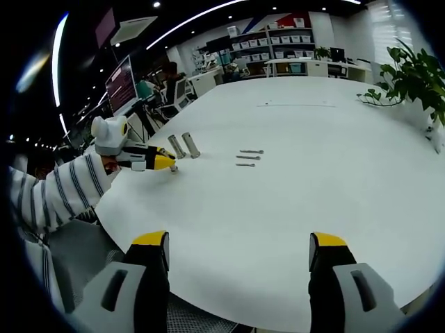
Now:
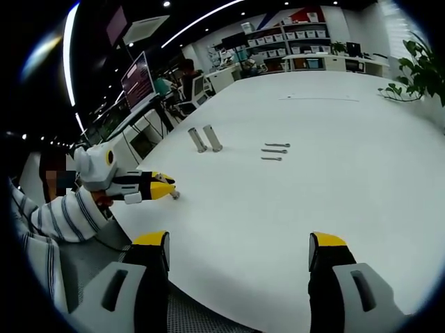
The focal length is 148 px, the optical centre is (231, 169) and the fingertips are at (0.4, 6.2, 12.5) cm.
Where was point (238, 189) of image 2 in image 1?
[214, 193]
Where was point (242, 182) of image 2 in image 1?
[218, 187]
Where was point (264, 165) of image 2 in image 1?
[238, 170]
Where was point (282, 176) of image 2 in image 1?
[255, 181]
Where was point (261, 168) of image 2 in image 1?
[236, 173]
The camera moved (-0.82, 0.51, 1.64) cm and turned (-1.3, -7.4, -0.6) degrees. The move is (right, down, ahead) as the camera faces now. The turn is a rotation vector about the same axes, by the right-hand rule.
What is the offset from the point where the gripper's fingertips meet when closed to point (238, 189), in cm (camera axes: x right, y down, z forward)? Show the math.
Same point in image 1: (214, 193)
Lens distortion: small
Corrected for the turn = (214, 193) rotated by (1.3, 7.4, 0.6) degrees = (233, 189)
Parallax in x = 233 - 238 = -5 px, too small to triangulate
Depth by eye: about 24.1 cm
Right of the camera: about 1.0 cm
Down from the camera: about 3.2 cm
Offset = (right, down, depth) - fingertips = (1.0, 3.2, 24.1) - (0.4, 6.2, 12.5) = (0.6, -3.0, 11.6) cm
Would the fingertips close on that exact spot? no
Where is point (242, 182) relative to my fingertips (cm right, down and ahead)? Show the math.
Same point in image 1: (218, 187)
Lens distortion: small
Corrected for the turn = (218, 187) rotated by (1.3, 7.4, 0.6) degrees = (237, 184)
Parallax in x = 237 - 242 = -5 px, too small to triangulate
Depth by eye: about 24.9 cm
Right of the camera = (x - centre x) * depth / focal length = (242 - 231) * 24.9 / 148 = 1.9 cm
Down from the camera = (y - centre y) * depth / focal length = (182 - 169) * 24.9 / 148 = 2.2 cm
Offset = (right, down, depth) - fingertips = (1.9, 2.2, 24.9) - (0.4, 6.2, 12.5) = (1.5, -4.0, 12.4) cm
Would the fingertips close on that exact spot? no
